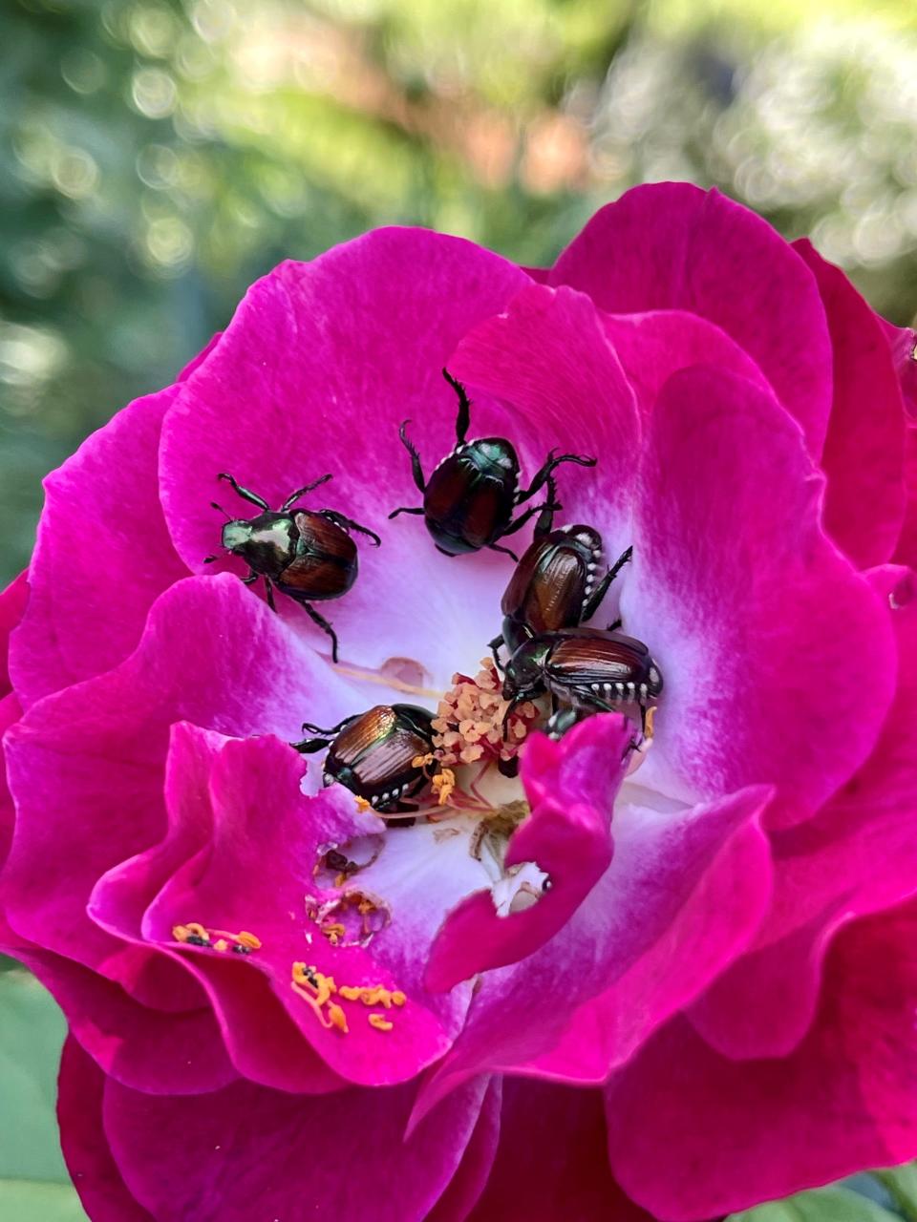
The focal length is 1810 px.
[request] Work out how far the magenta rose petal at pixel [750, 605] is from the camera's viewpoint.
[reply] Approximately 5.5 inches.
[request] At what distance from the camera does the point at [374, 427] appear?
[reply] Approximately 6.7 inches.
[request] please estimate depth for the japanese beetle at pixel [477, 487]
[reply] Approximately 6.3 inches.
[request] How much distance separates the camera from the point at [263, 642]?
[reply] Approximately 6.5 inches.
